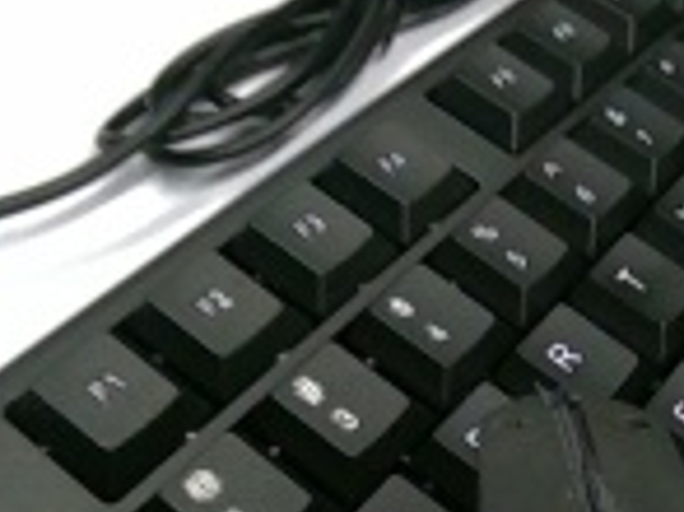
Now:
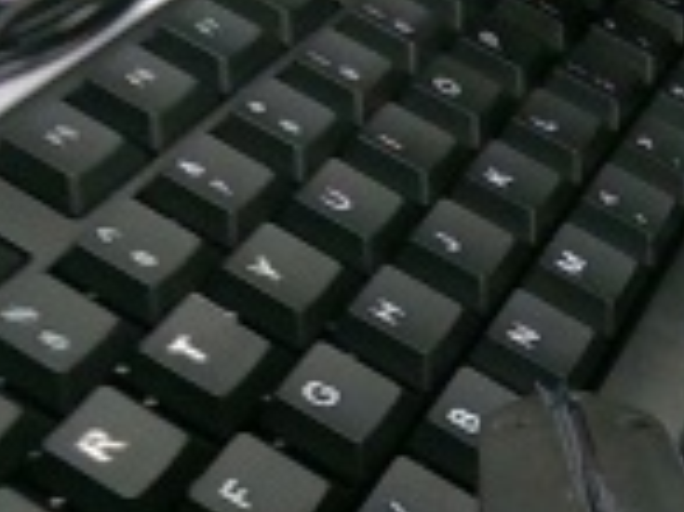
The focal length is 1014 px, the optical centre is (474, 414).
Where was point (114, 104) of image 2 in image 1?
[540, 53]
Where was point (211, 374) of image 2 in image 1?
[650, 306]
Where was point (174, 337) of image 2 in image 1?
[618, 268]
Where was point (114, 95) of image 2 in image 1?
[539, 44]
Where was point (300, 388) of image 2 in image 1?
out of view
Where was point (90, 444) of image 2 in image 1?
[555, 355]
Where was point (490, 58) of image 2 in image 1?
out of view
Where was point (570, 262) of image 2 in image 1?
out of view
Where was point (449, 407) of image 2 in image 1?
out of view
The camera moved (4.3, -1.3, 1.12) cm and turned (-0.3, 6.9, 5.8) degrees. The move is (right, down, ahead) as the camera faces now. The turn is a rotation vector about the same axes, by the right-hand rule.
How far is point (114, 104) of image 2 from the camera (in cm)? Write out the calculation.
Match in image 1: (540, 53)
Lens distortion: small
With the camera's turn undone = (540, 53) rotated by (0.3, -6.9, -5.8) degrees = (381, 48)
Parallax in x = 381 − 114 = 267 px
Pixels from centre = 381 − 474 = -93 px
Depth = (focal length × move right − pixels from centre × move ahead) ÷ parallax = (1014 × 4.3 − (-93) × 1.12) ÷ 267 = (4360.2 − (-104.16)) ÷ 267 = 4464.36 ÷ 267 = 16.7 cm
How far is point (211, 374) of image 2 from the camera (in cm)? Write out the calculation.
Match in image 1: (650, 306)
Lens distortion: small
With the camera's turn undone = (650, 306) rotated by (0.3, -6.9, -5.8) degrees = (515, 291)
Parallax in x = 515 − 211 = 304 px
Pixels from centre = 515 − 474 = 41 px
Depth = (focal length × move right − pixels from centre × move ahead) ÷ parallax = (1014 × 4.3 − 41 × 1.12) ÷ 304 = (4360.2 − 45.92) ÷ 304 = 4314.28 ÷ 304 = 14.2 cm
